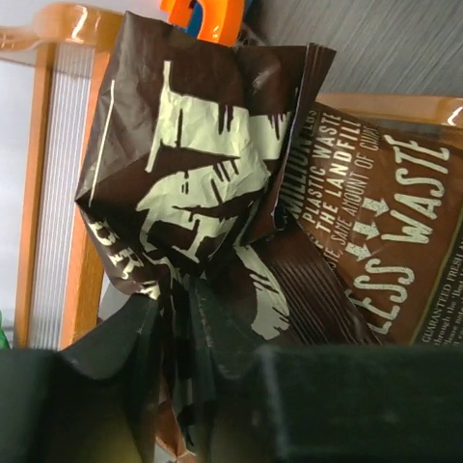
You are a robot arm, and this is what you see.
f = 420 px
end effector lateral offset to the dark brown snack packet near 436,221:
Right: 0.082 meters.
